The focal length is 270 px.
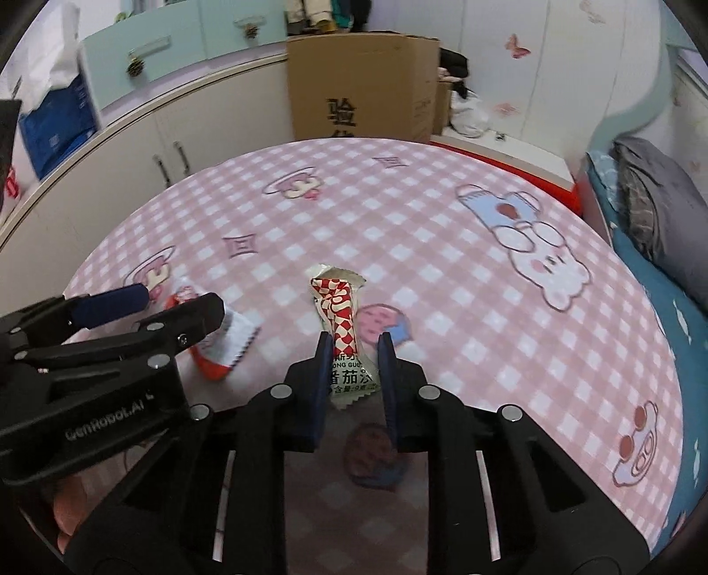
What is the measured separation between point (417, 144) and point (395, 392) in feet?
0.893

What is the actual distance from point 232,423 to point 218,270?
0.406ft

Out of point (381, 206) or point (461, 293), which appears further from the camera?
point (381, 206)

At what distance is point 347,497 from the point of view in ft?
0.279

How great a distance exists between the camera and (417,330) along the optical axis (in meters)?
0.138

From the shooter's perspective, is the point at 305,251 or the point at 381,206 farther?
the point at 381,206

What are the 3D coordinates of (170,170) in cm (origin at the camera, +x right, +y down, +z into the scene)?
(-50.9, -27.9, 58.4)

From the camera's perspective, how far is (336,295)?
133 millimetres

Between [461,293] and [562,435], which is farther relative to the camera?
[461,293]

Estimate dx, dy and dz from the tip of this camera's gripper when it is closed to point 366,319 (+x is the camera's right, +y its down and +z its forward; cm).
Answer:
(0.4, -1.2, 1.4)

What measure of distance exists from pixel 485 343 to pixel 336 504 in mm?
108

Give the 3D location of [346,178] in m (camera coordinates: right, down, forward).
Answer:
(-0.008, -0.083, 0.231)

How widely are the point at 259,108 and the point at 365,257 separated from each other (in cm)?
86.9

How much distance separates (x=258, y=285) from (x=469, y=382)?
0.130 m

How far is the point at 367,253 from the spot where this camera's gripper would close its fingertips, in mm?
66

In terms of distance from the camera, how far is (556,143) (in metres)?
1.009

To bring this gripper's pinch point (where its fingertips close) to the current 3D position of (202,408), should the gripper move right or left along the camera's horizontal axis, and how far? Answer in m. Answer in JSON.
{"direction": "left", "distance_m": 0.048}

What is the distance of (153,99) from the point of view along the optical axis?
49.6cm

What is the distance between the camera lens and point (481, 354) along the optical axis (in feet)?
0.416

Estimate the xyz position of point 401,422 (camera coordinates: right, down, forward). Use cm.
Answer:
(1.3, 4.3, 6.9)

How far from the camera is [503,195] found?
8.54 inches

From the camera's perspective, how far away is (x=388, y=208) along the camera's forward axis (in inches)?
7.96

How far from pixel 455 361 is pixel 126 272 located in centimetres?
24.8

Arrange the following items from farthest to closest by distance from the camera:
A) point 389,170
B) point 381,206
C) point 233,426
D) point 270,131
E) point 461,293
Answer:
point 270,131 → point 389,170 → point 381,206 → point 461,293 → point 233,426

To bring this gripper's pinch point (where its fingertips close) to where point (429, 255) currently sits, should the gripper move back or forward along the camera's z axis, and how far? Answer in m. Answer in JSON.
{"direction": "forward", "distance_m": 0.041}

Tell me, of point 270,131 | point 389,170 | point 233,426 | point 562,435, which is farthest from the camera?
point 270,131

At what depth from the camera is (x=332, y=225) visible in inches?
7.49
